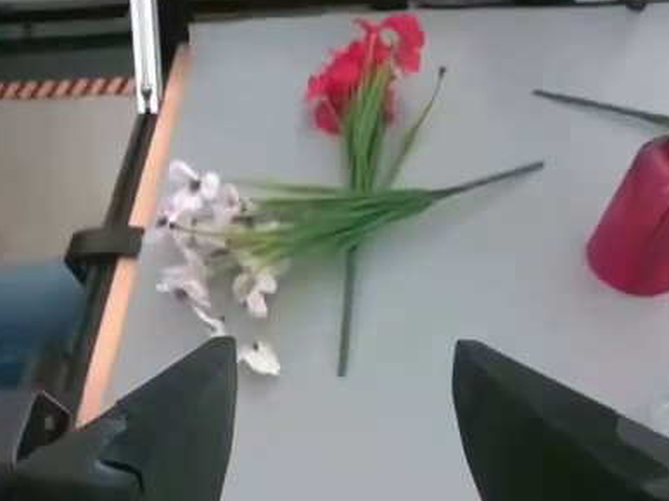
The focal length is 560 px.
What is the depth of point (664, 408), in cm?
31.5
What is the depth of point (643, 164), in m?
0.311
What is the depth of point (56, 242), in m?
1.516
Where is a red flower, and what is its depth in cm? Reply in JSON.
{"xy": [388, 45], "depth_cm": 46.4}
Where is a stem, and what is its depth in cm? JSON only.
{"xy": [350, 256], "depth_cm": 39.3}
